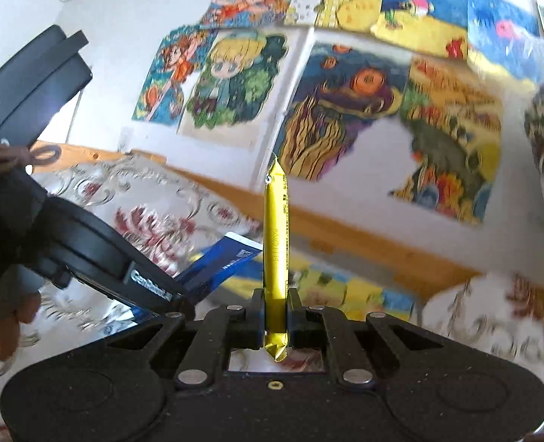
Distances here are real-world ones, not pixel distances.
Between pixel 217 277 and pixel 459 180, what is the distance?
575 mm

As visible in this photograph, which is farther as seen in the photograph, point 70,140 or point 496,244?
point 70,140

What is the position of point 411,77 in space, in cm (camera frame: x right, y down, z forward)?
(33.5, -34.8, 55.6)

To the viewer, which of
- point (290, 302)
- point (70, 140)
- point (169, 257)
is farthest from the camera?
point (70, 140)

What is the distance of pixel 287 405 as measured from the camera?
0.047 m

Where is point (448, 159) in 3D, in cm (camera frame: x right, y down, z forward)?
(39.7, -14.2, 53.7)

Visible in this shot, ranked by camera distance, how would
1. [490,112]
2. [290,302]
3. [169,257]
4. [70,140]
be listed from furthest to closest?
[70,140] → [490,112] → [169,257] → [290,302]

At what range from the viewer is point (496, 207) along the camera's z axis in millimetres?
496

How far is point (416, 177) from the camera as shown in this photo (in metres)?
0.567

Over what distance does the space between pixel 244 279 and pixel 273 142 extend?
0.366 metres

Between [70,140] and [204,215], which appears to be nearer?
[204,215]

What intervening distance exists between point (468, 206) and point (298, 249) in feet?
1.327

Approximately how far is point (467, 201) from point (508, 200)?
114 mm

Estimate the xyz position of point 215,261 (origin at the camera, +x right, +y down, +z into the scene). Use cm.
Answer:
(-4.9, 3.4, 23.7)

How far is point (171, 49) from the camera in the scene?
0.805m

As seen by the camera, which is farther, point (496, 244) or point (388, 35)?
point (388, 35)

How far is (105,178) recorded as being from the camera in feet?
1.664

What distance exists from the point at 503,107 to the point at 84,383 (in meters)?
0.808

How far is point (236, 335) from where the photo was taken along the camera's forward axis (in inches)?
3.56

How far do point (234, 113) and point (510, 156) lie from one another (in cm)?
71.7

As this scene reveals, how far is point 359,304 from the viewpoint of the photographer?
469 mm

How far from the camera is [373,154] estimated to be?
23.60 inches

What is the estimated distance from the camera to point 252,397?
0.162 feet
